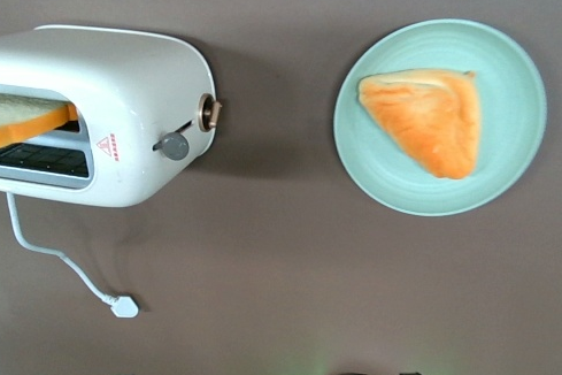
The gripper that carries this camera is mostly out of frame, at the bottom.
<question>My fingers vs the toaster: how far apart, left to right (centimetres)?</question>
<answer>14.6 cm left, more or less.</answer>
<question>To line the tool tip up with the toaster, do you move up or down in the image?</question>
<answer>Direction: up.</answer>
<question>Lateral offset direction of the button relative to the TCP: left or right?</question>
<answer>Hmm, left.</answer>
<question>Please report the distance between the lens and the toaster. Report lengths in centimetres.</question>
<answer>About 34.4 cm.</answer>
